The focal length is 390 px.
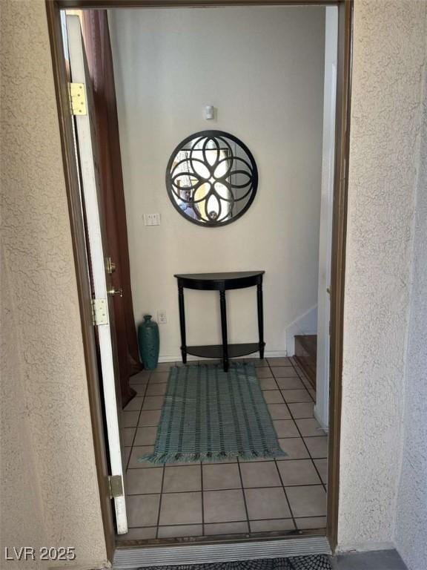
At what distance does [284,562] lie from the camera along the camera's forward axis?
4.96ft

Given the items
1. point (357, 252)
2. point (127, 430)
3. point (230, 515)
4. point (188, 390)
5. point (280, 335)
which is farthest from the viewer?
point (280, 335)

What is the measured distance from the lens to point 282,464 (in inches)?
81.9

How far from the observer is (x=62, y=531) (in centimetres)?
148

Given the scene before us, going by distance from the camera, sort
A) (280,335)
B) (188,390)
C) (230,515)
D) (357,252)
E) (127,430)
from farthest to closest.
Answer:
(280,335)
(188,390)
(127,430)
(230,515)
(357,252)

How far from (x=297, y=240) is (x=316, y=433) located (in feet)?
5.26

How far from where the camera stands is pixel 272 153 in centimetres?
317

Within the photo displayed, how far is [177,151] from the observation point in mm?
3094

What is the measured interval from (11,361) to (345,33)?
147cm

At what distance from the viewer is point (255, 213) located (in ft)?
10.6

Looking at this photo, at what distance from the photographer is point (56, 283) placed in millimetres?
1301

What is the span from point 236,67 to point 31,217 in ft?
7.92

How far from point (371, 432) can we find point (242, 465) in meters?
0.85

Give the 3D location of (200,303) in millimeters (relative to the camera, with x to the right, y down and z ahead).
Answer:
(-112, 157, 3389)

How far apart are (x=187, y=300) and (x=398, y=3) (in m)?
2.53

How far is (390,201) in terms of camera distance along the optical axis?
1.32 m

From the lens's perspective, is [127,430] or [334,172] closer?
[334,172]

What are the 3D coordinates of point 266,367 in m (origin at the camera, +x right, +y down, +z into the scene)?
(0.44, 0.68, 3.24)

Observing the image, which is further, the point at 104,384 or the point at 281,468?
the point at 281,468

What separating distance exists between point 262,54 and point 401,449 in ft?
9.40

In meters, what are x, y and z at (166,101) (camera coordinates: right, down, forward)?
(-0.36, -1.42, 3.04)

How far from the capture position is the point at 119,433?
157 centimetres

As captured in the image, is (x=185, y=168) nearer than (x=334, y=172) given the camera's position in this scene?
No
